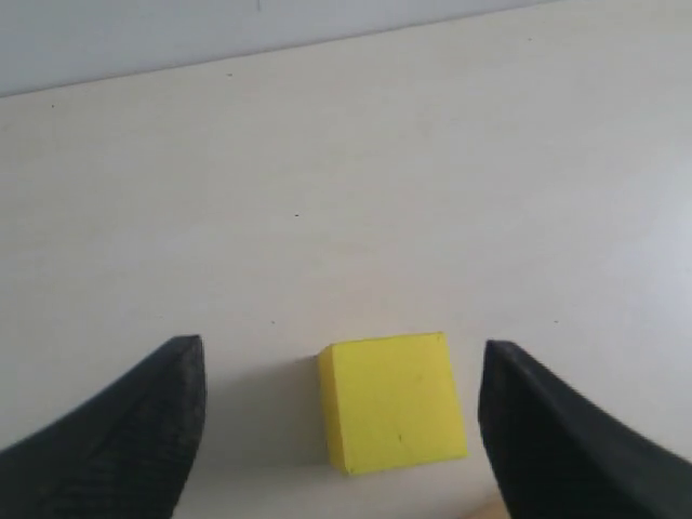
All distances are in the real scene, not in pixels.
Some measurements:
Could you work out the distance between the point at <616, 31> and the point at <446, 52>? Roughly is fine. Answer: about 16 cm
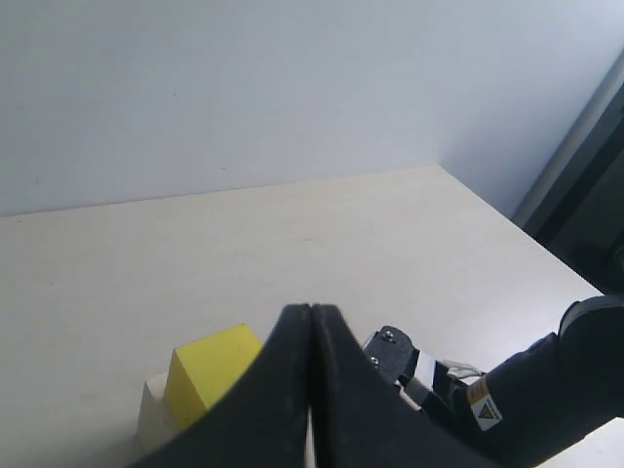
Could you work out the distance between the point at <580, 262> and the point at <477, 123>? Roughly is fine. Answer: about 118 cm
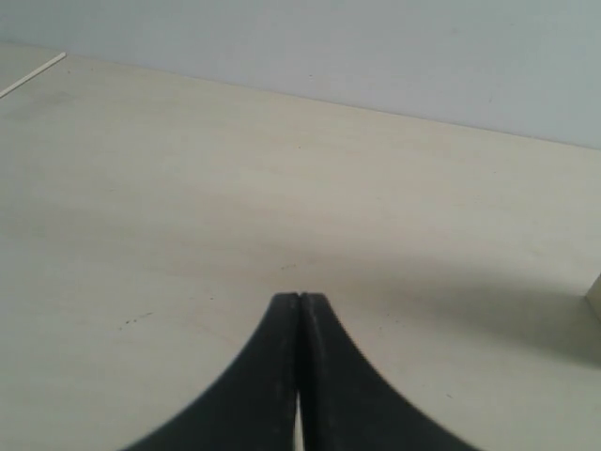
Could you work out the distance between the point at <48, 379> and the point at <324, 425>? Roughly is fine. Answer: about 27 cm
